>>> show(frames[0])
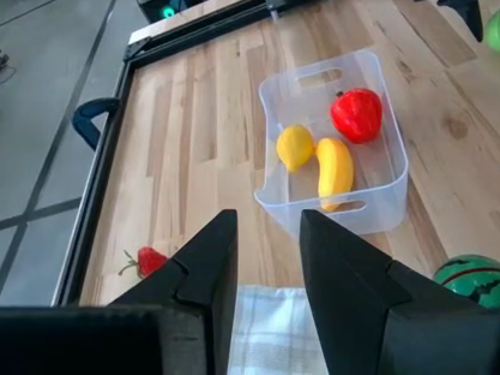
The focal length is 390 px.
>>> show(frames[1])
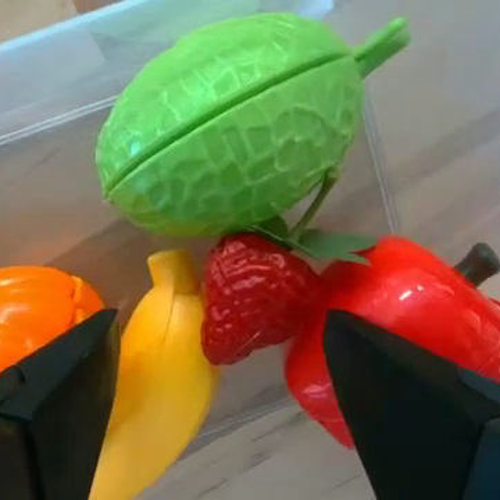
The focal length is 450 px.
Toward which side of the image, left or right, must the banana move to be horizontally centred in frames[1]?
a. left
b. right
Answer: b
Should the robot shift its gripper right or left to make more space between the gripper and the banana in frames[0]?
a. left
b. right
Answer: a
